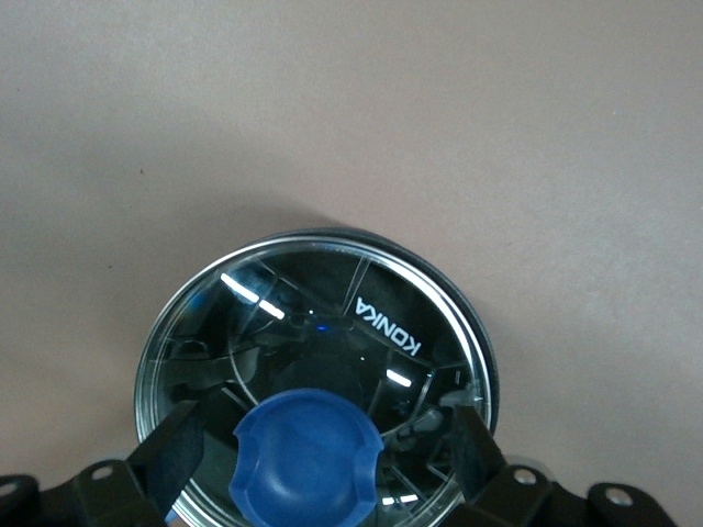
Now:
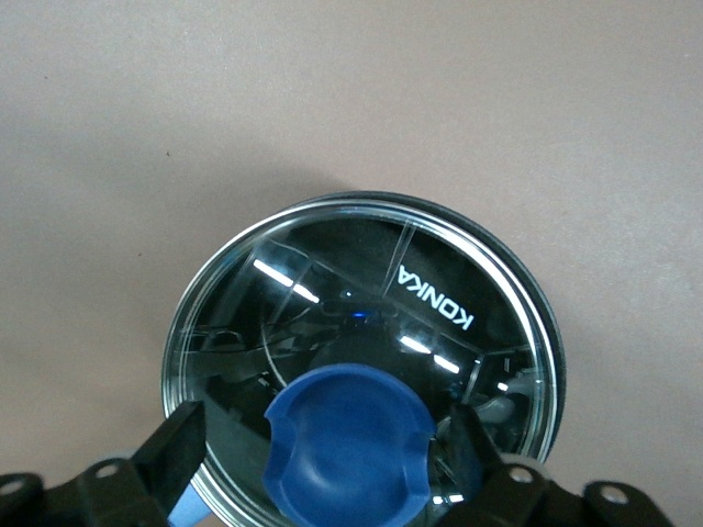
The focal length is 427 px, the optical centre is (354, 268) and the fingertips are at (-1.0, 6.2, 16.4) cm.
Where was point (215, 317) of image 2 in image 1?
[184, 328]
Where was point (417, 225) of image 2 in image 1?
[374, 260]
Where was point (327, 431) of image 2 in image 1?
[289, 446]
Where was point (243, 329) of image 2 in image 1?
[209, 339]
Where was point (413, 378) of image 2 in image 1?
[368, 390]
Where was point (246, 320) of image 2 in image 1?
[213, 330]
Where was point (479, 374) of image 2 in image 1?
[430, 387]
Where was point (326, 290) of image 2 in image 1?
[290, 305]
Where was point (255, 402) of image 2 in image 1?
[219, 410]
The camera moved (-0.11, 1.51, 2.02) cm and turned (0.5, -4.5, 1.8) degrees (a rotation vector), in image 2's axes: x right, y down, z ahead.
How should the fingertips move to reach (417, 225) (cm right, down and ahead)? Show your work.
In image 1: (374, 260)
Lens distortion: small
Without the rotation = (374, 260) rotated by (-0.5, 4.5, -1.8) degrees = (408, 263)
Disparity in y = 263 − 225 = 38 px
Pixels from centre = 263 − 268 = -5 px
Depth = (focal length × move down − pixels from centre × move ahead) / disparity = (427 × 1.51 − (-5) × 2.02) / 38 = (644.77 − (-10.1)) / 38 = 654.87 / 38 = 17.2 cm
Right of the camera = (x − centre x) × depth / focal length = (417 − 354) × 17.2 / 427 = 2.5 cm
Down from the camera = (y − centre y) × depth / focal length = (225 − 268) × 17.2 / 427 = -1.7 cm
Offset = (right, down, depth) − fingertips = (2.5, -1.7, 17.2) − (-1.0, 6.2, 16.4) = (3.5, -7.9, 0.8) cm
Between the fingers? no
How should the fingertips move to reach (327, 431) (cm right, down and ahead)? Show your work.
In image 1: (289, 446)
Lens distortion: small
Without the rotation = (289, 446) rotated by (-0.5, 4.5, -1.8) degrees = (328, 450)
Disparity in y = 450 − 431 = 19 px
Pixels from centre = 450 − 268 = 182 px
Depth = (focal length × move down − pixels from centre × move ahead) / disparity = (427 × 1.51 − 182 × 2.02) / 19 = (644.77 − 367.64) / 19 = 277.13 / 19 = 14.6 cm
Right of the camera = (x − centre x) × depth / focal length = (327 − 354) × 14.6 / 427 = -0.9 cm
Down from the camera = (y − centre y) × depth / focal length = (431 − 268) × 14.6 / 427 = 5.6 cm
Offset = (right, down, depth) − fingertips = (-0.9, 5.6, 14.6) − (-1.0, 6.2, 16.4) = (0.1, -0.6, -1.8) cm
Between the fingers? yes
